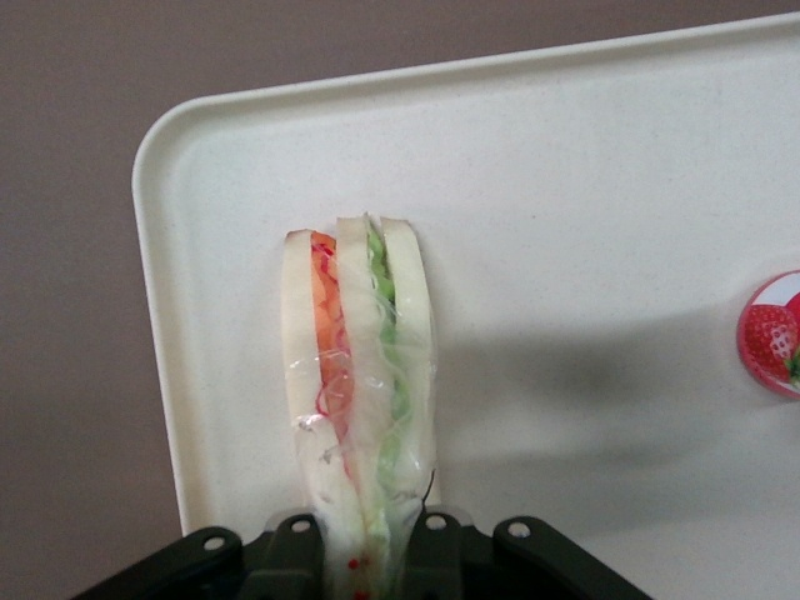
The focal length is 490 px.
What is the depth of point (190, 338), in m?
0.202
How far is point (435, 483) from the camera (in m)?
0.198
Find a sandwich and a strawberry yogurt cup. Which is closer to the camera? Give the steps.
Sandwich: pixel (359, 375), depth ≈ 13.8 cm
Strawberry yogurt cup: pixel (771, 334), depth ≈ 17.5 cm
Comparison: 13.8 < 17.5
Closer to the camera: sandwich
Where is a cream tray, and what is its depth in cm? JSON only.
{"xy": [561, 188], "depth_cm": 18.9}
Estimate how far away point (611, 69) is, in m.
0.184
